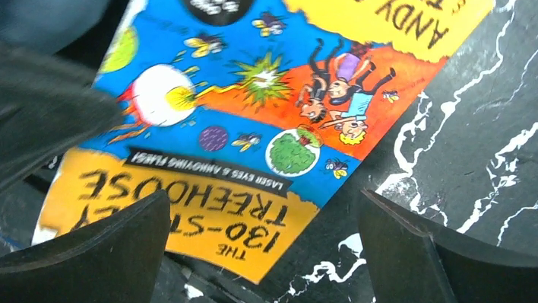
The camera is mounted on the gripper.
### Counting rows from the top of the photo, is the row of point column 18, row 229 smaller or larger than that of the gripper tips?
larger

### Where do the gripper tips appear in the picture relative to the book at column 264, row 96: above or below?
below

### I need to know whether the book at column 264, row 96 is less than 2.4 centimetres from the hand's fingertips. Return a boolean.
false

